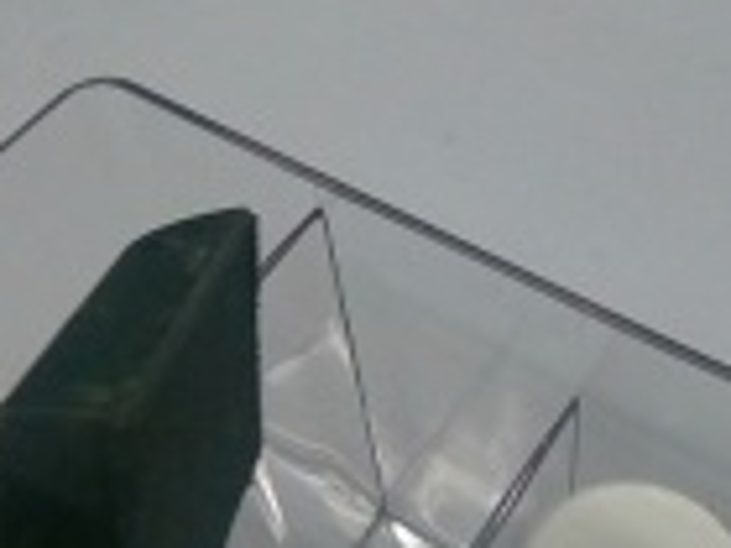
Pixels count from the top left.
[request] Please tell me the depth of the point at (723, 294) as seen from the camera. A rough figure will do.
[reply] ~25 centimetres.
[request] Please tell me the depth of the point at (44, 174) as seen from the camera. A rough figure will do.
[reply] ~17 centimetres.
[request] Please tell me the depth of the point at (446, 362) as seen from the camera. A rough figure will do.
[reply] ~19 centimetres.
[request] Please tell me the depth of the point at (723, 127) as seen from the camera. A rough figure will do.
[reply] ~28 centimetres.
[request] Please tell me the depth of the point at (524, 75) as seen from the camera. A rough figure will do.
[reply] ~30 centimetres.
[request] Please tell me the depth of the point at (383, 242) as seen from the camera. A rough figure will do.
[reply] ~17 centimetres.
